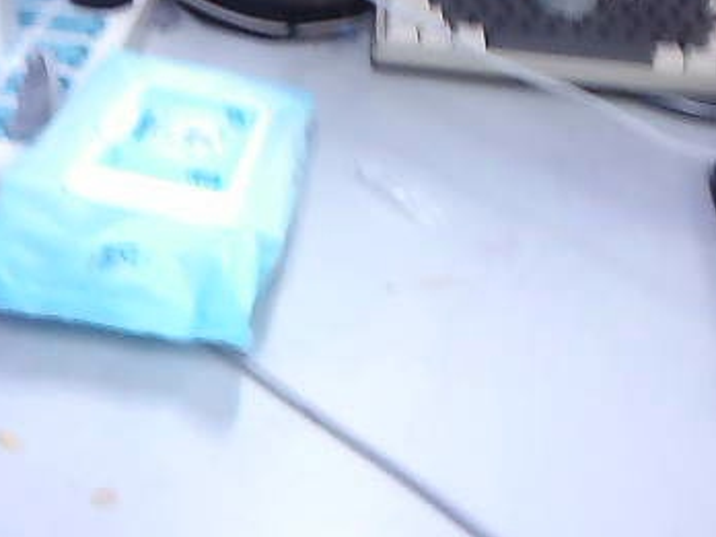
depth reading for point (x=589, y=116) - 633 mm
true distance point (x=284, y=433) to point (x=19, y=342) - 119 mm
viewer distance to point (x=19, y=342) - 401 mm
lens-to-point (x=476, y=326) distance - 441 mm
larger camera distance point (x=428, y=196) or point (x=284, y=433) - Point (x=428, y=196)
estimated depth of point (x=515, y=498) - 364 mm
